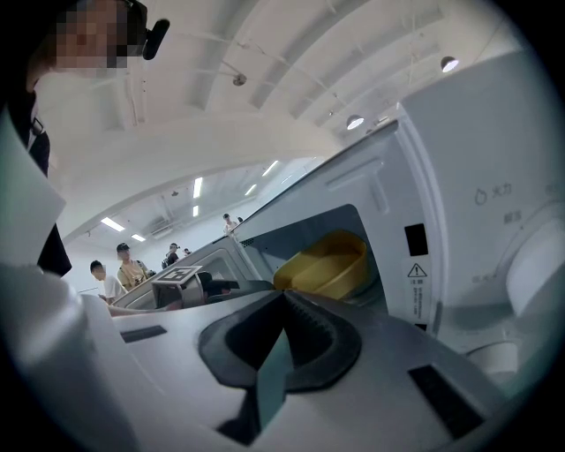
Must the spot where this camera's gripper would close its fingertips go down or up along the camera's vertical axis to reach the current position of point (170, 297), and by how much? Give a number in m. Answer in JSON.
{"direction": "down", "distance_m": 0.050}

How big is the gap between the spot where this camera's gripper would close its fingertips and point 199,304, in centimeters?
11.1

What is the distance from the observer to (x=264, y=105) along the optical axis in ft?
9.205

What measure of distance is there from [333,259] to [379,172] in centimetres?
22.8

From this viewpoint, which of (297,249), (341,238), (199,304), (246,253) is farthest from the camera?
(297,249)

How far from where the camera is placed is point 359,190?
7.7cm

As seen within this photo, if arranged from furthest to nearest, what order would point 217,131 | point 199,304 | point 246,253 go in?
1. point 217,131
2. point 246,253
3. point 199,304

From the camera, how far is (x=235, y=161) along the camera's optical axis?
7.293 ft

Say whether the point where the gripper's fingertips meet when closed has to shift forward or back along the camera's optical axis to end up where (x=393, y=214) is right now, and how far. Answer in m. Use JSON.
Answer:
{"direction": "back", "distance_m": 0.039}

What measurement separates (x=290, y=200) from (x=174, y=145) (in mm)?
2594

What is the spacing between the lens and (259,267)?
327 millimetres

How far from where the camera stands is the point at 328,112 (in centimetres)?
390.9

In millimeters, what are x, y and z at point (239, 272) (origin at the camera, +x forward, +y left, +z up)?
(303, 110, -115)

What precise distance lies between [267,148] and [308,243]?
2998 millimetres

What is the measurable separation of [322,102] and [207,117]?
11.573ft

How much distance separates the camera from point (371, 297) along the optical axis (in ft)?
0.614

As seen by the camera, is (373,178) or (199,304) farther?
(199,304)

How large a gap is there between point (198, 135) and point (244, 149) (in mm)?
901

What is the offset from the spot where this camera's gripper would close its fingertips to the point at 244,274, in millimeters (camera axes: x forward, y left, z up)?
(201, 93, -68)

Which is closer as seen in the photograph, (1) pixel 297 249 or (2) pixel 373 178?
(2) pixel 373 178

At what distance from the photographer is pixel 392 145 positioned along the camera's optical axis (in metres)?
0.052

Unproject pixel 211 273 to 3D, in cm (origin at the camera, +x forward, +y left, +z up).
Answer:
(27.8, 17.1, -11.3)

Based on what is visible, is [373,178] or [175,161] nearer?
[373,178]

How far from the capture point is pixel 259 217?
0.182 meters

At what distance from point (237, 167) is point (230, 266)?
8.204 ft

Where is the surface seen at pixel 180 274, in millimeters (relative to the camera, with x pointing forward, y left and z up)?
(168, 161, -78)

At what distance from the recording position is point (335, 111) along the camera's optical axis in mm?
3865
